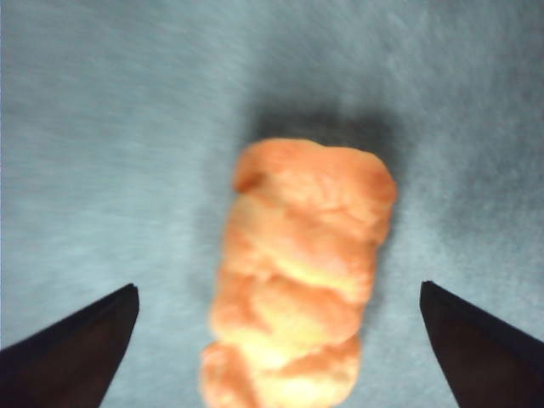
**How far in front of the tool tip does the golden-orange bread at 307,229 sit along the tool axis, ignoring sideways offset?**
~0.6 centimetres

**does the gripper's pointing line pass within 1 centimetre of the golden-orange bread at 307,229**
No

